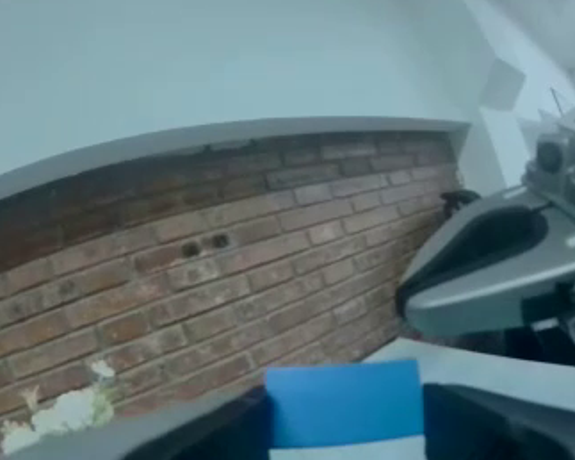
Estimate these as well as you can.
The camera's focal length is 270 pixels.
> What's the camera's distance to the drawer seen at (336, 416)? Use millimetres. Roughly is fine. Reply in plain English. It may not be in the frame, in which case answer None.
None
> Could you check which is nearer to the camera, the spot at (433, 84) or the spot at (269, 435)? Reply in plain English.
Between the spot at (433, 84) and the spot at (269, 435), the lens is nearest to the spot at (269, 435).
